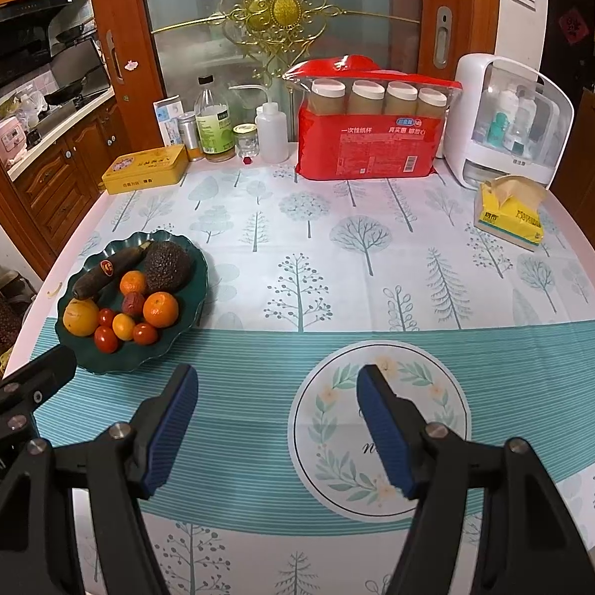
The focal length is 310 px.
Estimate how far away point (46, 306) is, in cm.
40.6
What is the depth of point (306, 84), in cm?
40.2
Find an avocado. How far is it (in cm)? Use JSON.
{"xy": [169, 264], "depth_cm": 36.7}
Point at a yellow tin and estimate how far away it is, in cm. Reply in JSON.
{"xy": [157, 167], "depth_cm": 55.1}
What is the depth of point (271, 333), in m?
0.357
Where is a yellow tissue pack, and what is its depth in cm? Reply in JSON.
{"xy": [507, 203], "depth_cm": 40.1}
